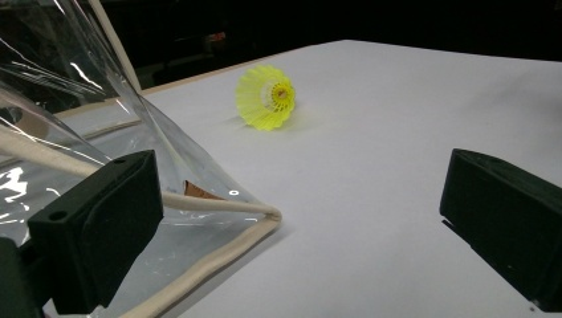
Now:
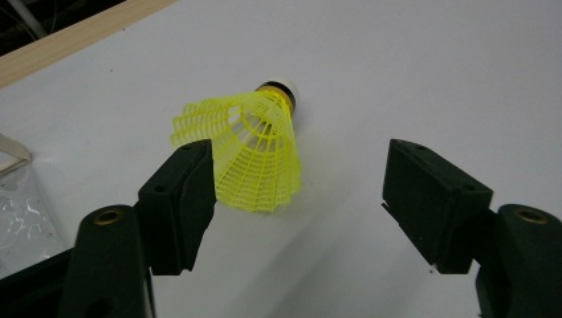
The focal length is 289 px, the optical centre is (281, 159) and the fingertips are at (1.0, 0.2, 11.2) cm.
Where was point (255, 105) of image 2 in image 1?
[271, 75]
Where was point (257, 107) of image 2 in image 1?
[271, 76]
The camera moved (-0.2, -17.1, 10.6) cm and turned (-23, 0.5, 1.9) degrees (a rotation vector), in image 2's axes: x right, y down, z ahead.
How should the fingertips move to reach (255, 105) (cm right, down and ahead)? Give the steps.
In image 1: (271, 75)
Lens distortion: small
Without the rotation = (271, 75) rotated by (23, -0.5, -1.9) degrees = (260, -76)
Parallax in y = -76 − 105 = -181 px
Pixels from centre = -76 − 159 = -235 px
Depth = (focal length × move down − pixels from centre × move ahead) / parallax = (289 × (-17.1) − (-235) × 10.6) / (-181) = (-4941.9 − (-2491)) / (-181) = -2450.9 / (-181) = 13.5 cm
Right of the camera = (x − centre x) × depth / focal length = (255 − 281) × 13.5 / 289 = -1.2 cm
Down from the camera = (y − centre y) × depth / focal length = (105 − 159) × 13.5 / 289 = -2.5 cm
From the fingertips = (right, down, depth) − fingertips = (-1.2, -2.5, 13.5) − (1.0, 0.2, 11.2) = (-2.2, -2.7, 2.3) cm
Between the fingers? no
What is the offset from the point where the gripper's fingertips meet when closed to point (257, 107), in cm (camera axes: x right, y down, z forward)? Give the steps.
In image 1: (271, 76)
Lens distortion: small
Without the rotation = (271, 76) rotated by (23, -0.5, -1.9) degrees = (260, -75)
Parallax in y = -75 − 107 = -182 px
Pixels from centre = -75 − 159 = -234 px
Depth = (focal length × move down − pixels from centre × move ahead) / parallax = (289 × (-17.1) − (-234) × 10.6) / (-182) = (-4941.9 − (-2480.4)) / (-182) = -2461.5 / (-182) = 13.5 cm
Right of the camera = (x − centre x) × depth / focal length = (257 − 281) × 13.5 / 289 = -1.1 cm
Down from the camera = (y − centre y) × depth / focal length = (107 − 159) × 13.5 / 289 = -2.4 cm
From the fingertips = (right, down, depth) − fingertips = (-1.1, -2.4, 13.5) − (1.0, 0.2, 11.2) = (-2.1, -2.6, 2.3) cm
Between the fingers? no
